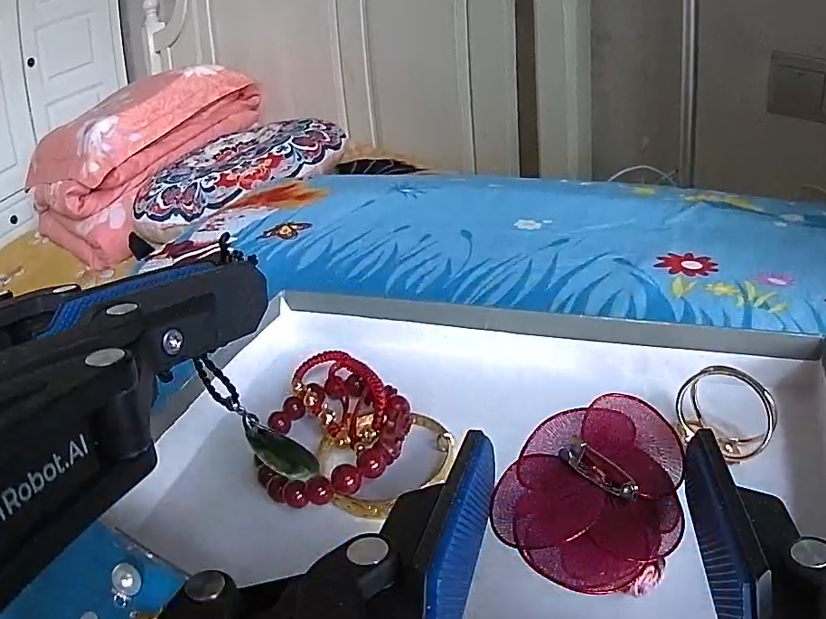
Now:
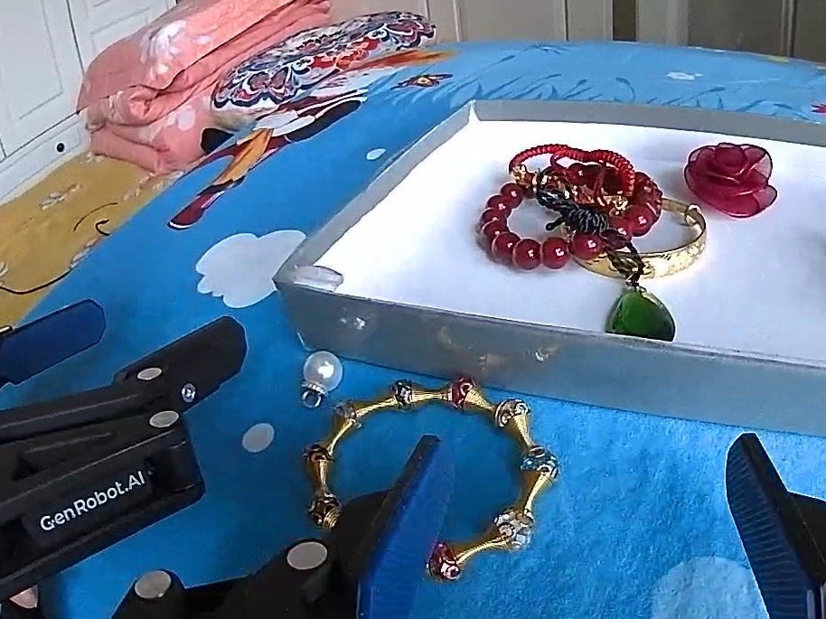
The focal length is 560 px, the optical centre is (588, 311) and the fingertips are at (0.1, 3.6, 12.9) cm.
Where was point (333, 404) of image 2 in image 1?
[131, 610]
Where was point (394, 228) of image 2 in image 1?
[190, 441]
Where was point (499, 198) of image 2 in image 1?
[280, 413]
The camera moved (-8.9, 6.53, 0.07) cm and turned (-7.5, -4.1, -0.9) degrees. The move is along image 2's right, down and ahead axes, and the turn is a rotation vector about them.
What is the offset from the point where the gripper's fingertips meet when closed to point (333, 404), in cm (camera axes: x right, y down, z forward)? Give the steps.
Same point in image 1: (131, 610)
Lens distortion: too large to triangulate
Depth by eye: about 17.0 cm
Right of the camera: about -8.5 cm
Down from the camera: about 3.1 cm
From the fingertips = (right, down, depth) - fingertips = (-8.5, 3.1, 17.0) - (0.1, 3.6, 12.9) = (-8.6, -0.5, 4.1) cm
If I closed now, would that point be between the fingertips? no
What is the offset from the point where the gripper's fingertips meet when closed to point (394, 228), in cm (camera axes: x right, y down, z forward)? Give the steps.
Same point in image 1: (190, 441)
Lens distortion: too large to triangulate
Depth by eye: about 23.1 cm
Right of the camera: about -8.4 cm
Down from the camera: about -3.6 cm
From the fingertips = (right, down, depth) - fingertips = (-8.4, -3.6, 23.1) - (0.1, 3.6, 12.9) = (-8.5, -7.2, 10.2) cm
If I closed now, would that point be between the fingertips? no
